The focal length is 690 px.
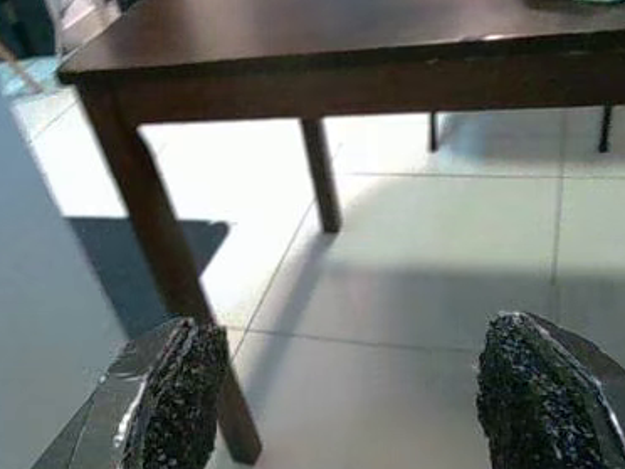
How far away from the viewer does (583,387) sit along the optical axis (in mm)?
83

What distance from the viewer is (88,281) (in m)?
0.45

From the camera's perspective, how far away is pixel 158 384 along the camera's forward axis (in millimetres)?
86

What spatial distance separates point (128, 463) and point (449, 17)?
614mm

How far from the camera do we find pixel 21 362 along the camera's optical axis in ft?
1.31

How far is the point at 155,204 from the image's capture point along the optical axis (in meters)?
0.80

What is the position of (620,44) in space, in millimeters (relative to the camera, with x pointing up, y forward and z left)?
(146, 549, -237)

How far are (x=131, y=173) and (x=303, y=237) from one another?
78.3 cm

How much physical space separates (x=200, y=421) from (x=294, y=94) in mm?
574

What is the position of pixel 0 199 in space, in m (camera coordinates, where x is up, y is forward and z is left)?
(0.020, 0.379, 0.174)

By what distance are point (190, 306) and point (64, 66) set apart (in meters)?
0.33

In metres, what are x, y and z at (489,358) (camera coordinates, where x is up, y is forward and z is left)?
(-0.019, 0.108, -0.027)

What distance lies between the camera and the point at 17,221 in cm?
39.1

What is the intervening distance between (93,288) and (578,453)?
418mm

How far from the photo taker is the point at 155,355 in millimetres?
92

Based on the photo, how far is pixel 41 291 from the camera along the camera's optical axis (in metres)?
0.41

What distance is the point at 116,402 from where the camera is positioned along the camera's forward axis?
3.18 inches
